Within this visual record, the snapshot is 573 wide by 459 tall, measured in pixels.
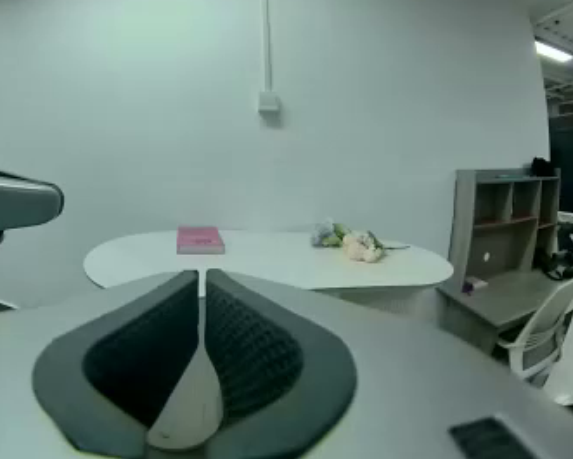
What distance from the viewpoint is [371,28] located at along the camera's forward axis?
101.1cm

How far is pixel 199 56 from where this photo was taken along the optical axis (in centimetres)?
90.0

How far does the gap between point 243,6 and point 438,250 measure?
149.9 cm

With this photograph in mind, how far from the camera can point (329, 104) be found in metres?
1.063

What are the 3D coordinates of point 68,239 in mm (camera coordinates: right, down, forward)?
(-1018, 116, 1002)

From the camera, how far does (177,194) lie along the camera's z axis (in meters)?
1.040

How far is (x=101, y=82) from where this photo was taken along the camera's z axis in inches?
32.92

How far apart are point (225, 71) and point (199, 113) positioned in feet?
0.707

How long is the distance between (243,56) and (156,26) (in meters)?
0.434

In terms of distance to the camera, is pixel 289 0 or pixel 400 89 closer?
pixel 289 0

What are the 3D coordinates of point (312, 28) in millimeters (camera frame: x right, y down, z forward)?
(168, -860, 961)

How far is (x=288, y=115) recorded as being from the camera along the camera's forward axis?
104.1 centimetres

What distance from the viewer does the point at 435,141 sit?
1.204 m

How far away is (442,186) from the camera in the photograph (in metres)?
1.267

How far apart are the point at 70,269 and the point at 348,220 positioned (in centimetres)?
134.7

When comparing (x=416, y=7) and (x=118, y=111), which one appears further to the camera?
(x=416, y=7)

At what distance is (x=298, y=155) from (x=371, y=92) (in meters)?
0.442

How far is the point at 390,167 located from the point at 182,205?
93.6 centimetres

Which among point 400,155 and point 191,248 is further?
point 400,155

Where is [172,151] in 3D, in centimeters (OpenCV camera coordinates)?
(-47.1, -31.4, 98.7)

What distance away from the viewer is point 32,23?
2.102ft
